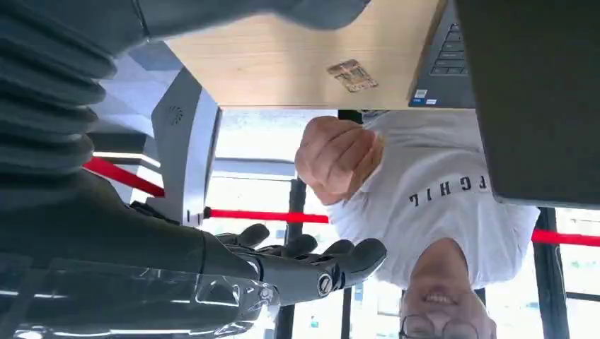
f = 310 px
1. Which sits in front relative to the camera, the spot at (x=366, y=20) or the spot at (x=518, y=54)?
spot at (x=518, y=54)
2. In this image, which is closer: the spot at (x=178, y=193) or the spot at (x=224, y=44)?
spot at (x=224, y=44)
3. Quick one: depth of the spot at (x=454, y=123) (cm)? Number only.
76.7
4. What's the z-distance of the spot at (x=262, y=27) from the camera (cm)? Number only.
40.2
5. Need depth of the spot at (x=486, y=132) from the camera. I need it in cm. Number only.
20.9
